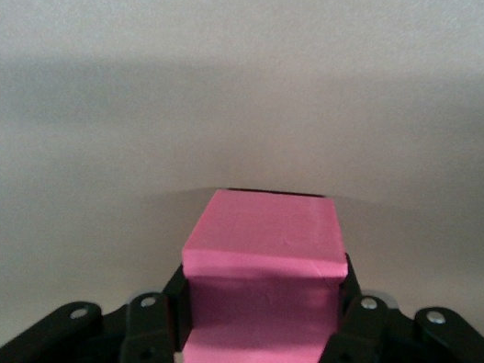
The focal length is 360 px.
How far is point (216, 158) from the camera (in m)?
0.182
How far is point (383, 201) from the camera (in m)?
0.188
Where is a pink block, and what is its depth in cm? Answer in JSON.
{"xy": [264, 253], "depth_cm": 12.9}
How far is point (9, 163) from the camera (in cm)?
18.5
